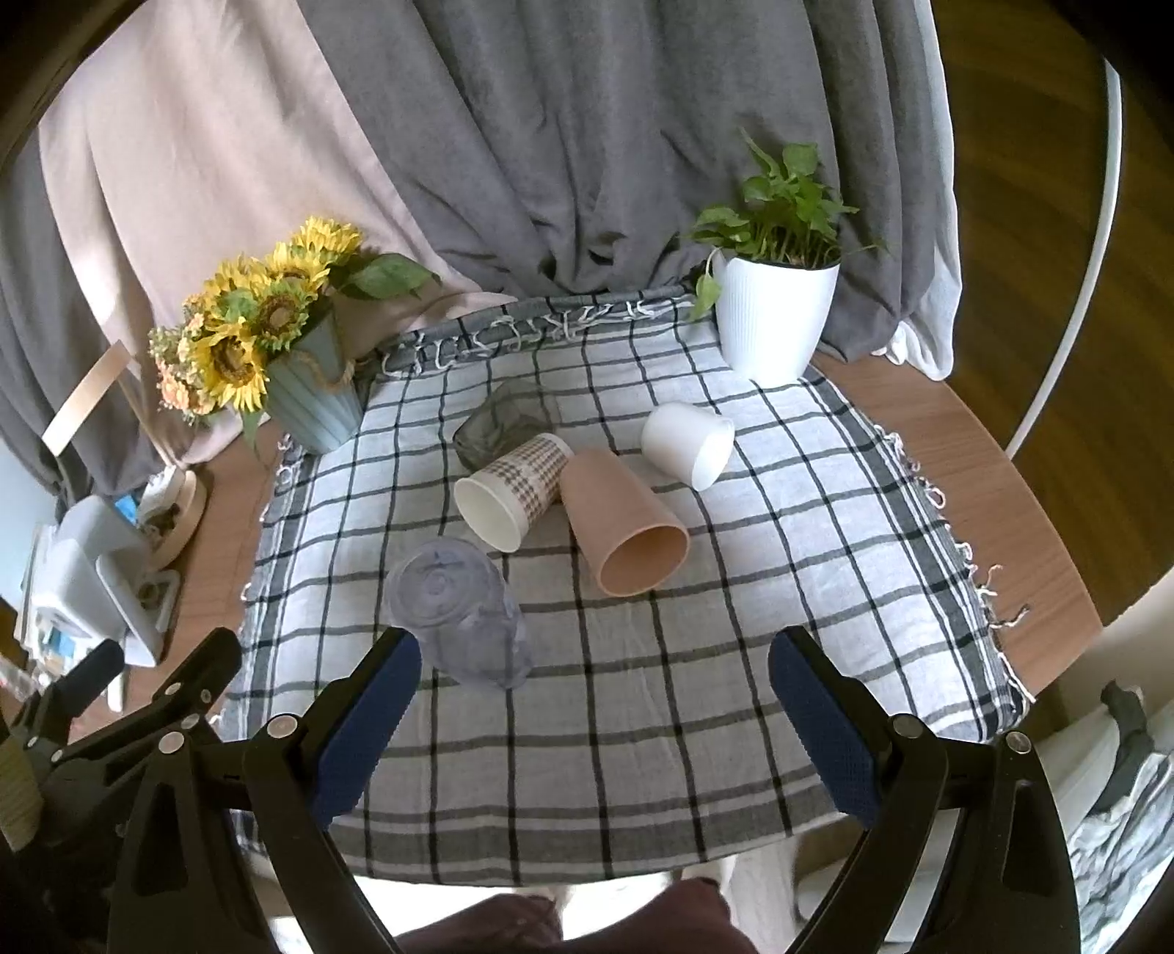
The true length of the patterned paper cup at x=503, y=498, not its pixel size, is 10.9cm.
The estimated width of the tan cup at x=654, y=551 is 6.7cm.
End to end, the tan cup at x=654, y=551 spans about 11.9cm.
